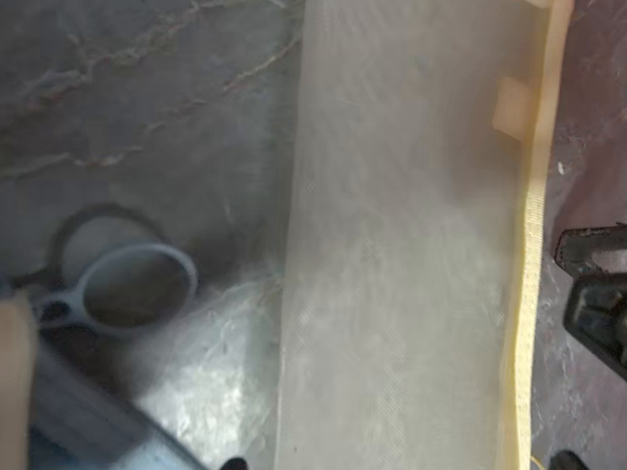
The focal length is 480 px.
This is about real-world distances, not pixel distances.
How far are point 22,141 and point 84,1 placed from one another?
0.095 feet

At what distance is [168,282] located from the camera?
122mm

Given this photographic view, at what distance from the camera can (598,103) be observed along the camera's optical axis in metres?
0.21

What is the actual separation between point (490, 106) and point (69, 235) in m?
0.14

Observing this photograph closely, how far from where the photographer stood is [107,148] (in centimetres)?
11.2

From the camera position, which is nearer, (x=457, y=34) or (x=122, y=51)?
(x=122, y=51)

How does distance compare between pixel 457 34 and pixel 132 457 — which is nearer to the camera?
pixel 132 457

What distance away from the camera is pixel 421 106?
0.510 ft

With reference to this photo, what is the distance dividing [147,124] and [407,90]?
79mm

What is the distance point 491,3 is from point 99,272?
0.494ft

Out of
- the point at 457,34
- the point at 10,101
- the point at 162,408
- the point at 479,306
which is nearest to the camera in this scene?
the point at 10,101

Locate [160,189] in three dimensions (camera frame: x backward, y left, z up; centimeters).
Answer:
(-11.8, 3.3, 1.0)

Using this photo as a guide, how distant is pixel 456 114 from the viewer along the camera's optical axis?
0.16 metres

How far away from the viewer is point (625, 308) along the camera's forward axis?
0.374ft

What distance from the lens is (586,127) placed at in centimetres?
21.1

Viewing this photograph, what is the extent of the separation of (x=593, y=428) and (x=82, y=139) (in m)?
0.27

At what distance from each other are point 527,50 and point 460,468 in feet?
0.52

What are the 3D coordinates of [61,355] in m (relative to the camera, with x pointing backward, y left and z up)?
(-0.113, 0.050, -0.023)

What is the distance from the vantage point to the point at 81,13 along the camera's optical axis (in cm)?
10.6

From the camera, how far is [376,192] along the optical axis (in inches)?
5.90

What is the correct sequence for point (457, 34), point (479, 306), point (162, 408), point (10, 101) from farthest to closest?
point (479, 306) > point (457, 34) > point (162, 408) > point (10, 101)

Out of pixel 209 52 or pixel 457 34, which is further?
pixel 457 34

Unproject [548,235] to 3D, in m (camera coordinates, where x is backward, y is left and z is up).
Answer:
(-0.203, -0.107, 0.000)
